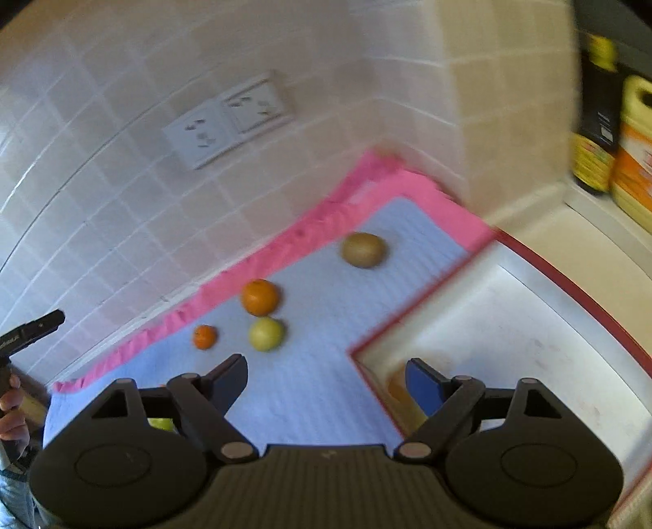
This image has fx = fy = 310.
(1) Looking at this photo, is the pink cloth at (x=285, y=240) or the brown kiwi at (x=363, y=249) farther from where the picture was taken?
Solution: The pink cloth.
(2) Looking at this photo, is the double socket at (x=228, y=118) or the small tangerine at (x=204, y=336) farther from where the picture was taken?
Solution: The small tangerine.
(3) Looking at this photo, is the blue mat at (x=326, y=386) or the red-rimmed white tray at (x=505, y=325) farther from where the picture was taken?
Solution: The blue mat.
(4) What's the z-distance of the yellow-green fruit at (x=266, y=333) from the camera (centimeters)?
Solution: Maybe 39.6 cm.
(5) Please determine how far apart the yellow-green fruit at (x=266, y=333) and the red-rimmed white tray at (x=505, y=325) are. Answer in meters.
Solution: Looks like 0.299 m.
